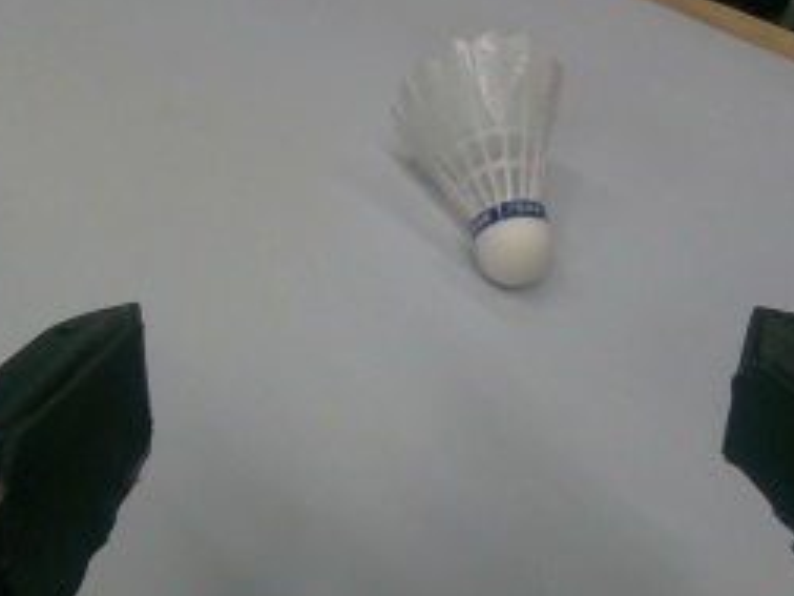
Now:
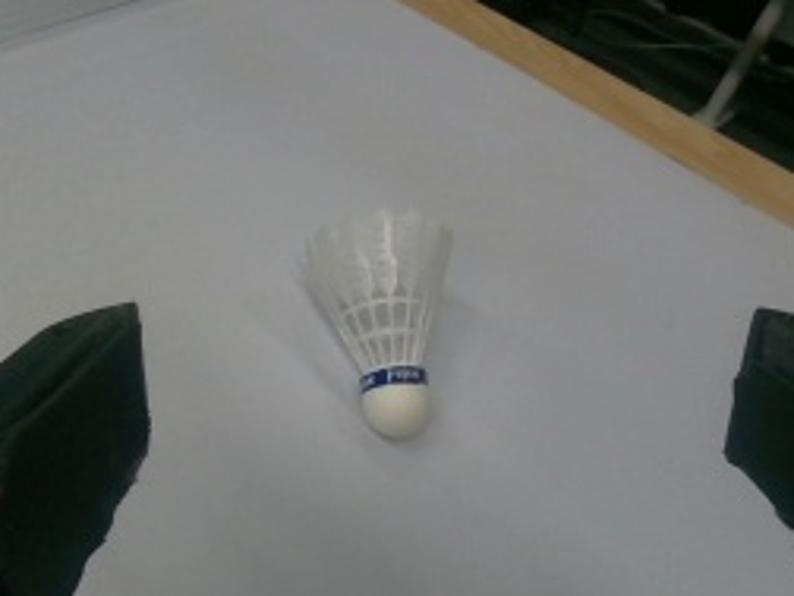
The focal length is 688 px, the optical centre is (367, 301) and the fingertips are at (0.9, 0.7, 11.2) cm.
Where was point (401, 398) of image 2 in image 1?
[522, 233]
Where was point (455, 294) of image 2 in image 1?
[560, 161]
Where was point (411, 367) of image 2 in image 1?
[530, 201]
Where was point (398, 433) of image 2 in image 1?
[514, 280]
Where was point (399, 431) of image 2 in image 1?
[516, 276]
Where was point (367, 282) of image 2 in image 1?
[475, 112]
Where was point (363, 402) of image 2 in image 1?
[475, 244]
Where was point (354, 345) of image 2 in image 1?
[462, 187]
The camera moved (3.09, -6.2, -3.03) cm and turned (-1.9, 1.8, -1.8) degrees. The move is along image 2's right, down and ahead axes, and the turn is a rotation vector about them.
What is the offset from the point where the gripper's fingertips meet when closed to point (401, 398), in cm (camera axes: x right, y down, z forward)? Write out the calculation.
In image 1: (522, 233)
Lens distortion: small
With the camera's turn undone = (522, 233) rotated by (1.9, -1.8, 1.8) degrees = (502, 215)
Shift in y = 215 − 398 = -183 px
Pixels from centre = 215 − 301 = -86 px
Depth = (focal length × move down − pixels from centre × move ahead) / shift = (688 × (-6.2) − (-86) × (-3.03)) / (-183) = (-4265.6 − 260.58) / (-183) = -4526.18 / (-183) = 24.7 cm
Right of the camera = (x − centre x) × depth / focal length = (401 − 367) × 24.7 / 688 = 1.2 cm
Down from the camera = (y − centre y) × depth / focal length = (398 − 301) × 24.7 / 688 = 3.5 cm
Offset = (right, down, depth) − fingertips = (1.2, 3.5, 24.7) − (0.9, 0.7, 11.2) = (0.3, 2.8, 13.5) cm
Is that point where the fingertips would close? no
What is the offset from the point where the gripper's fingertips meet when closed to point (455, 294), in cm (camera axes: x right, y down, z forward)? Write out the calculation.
In image 1: (560, 161)
Lens distortion: small
With the camera's turn undone = (560, 161) rotated by (1.9, -1.8, 1.8) degrees = (543, 144)
Shift in y = 144 − 294 = -150 px
Pixels from centre = 144 − 301 = -157 px
Depth = (focal length × move down − pixels from centre × move ahead) / shift = (688 × (-6.2) − (-157) × (-3.03)) / (-150) = (-4265.6 − 475.71) / (-150) = -4741.31 / (-150) = 31.6 cm
Right of the camera = (x − centre x) × depth / focal length = (455 − 367) × 31.6 / 688 = 4.0 cm
Down from the camera = (y − centre y) × depth / focal length = (294 − 301) × 31.6 / 688 = -0.3 cm
Offset = (right, down, depth) − fingertips = (4.0, -0.3, 31.6) − (0.9, 0.7, 11.2) = (3.1, -1.0, 20.4) cm
Is that point where the fingertips would close? no
